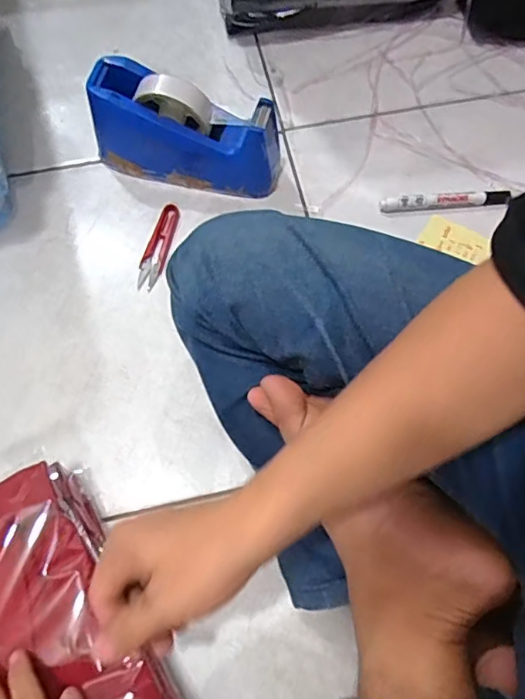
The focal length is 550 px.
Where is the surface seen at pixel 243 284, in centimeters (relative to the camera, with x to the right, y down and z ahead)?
(-1.4, -5.0, 42.2)

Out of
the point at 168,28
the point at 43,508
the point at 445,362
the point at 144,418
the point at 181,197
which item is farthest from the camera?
the point at 168,28

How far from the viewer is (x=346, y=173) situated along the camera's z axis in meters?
0.62

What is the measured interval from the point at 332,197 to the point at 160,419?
0.31m

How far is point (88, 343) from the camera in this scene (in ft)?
1.83

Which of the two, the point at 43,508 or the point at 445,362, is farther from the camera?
the point at 43,508

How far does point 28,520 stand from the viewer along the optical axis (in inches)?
17.31

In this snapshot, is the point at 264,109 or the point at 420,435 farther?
the point at 264,109

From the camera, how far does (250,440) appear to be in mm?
447

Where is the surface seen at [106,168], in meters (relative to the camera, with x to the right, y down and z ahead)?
(-0.179, -0.207, 0.630)

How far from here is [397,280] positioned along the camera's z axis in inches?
16.50

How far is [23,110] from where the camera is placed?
659mm

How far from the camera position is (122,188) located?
0.62 m

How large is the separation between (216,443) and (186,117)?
328mm

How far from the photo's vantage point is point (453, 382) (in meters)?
0.31

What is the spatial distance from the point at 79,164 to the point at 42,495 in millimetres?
383

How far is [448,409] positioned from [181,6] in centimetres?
66.4

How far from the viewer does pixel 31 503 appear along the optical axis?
17.50 inches

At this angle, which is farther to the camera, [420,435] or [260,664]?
[260,664]

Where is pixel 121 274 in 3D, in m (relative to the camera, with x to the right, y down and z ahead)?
(-0.149, -0.080, 0.582)

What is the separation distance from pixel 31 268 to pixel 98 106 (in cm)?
18.0

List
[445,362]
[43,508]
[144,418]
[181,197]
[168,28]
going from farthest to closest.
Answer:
1. [168,28]
2. [181,197]
3. [144,418]
4. [43,508]
5. [445,362]

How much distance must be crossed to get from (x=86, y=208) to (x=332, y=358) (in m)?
0.36
